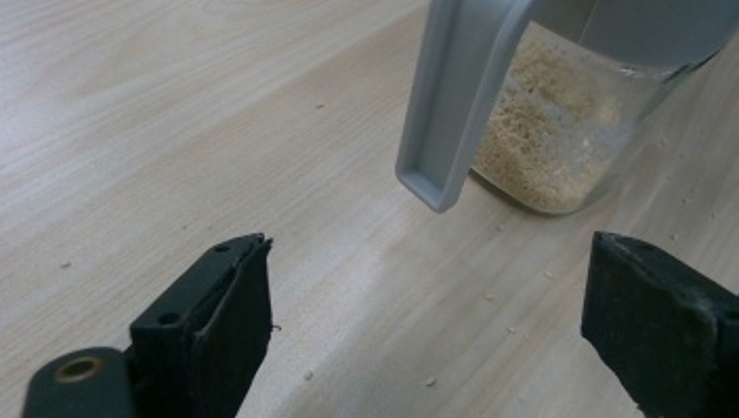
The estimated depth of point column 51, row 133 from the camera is 18 cm.
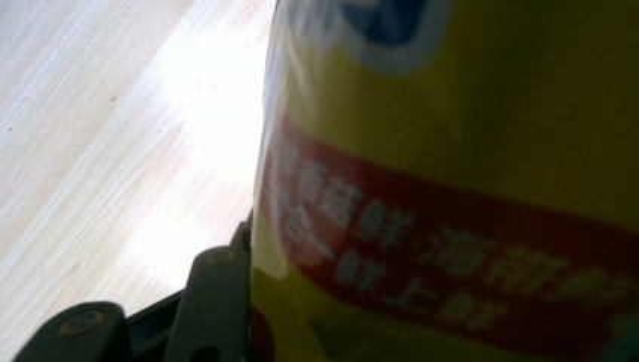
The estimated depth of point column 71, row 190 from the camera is 21 cm.
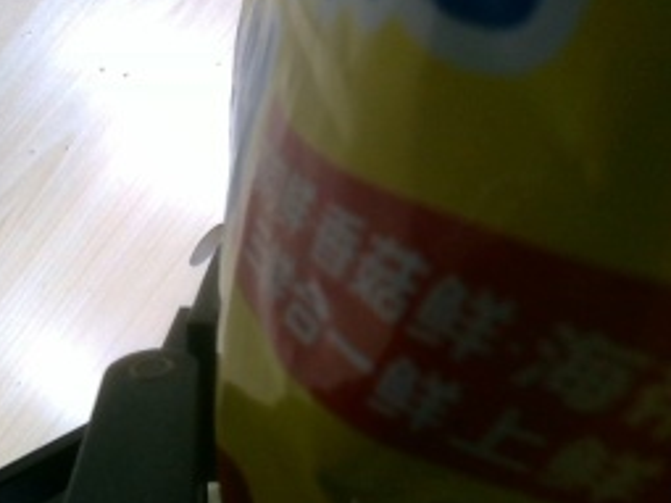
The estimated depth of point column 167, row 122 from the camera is 28 cm.
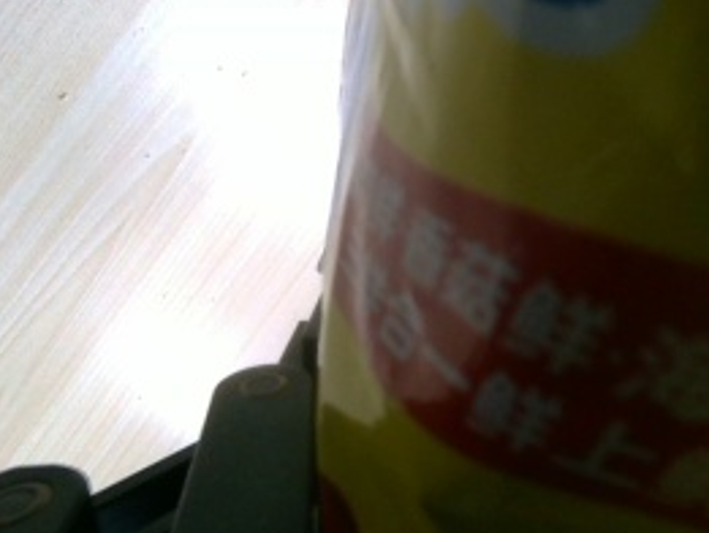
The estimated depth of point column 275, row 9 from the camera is 26 cm.
